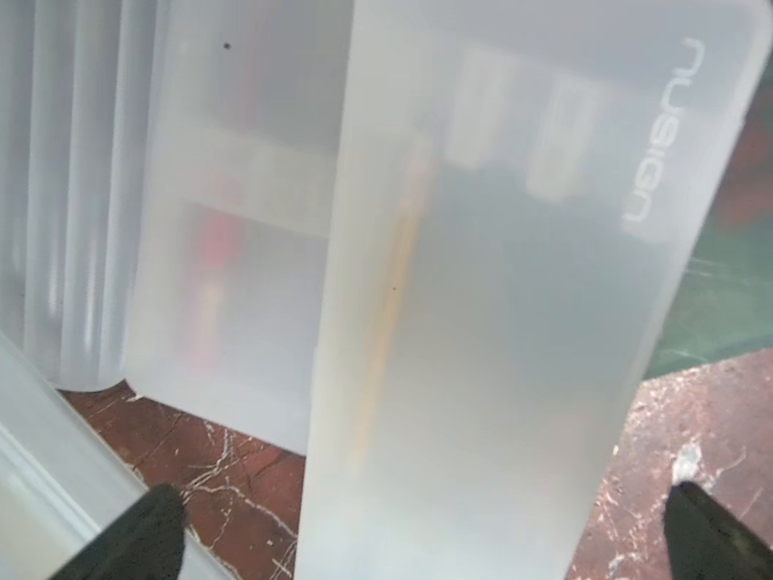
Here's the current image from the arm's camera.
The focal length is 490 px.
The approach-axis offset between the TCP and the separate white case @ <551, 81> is 25 millimetres.
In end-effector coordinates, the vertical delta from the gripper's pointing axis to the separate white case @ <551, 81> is 71 millimetres up.
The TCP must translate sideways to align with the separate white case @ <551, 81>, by 22 millimetres to the right.
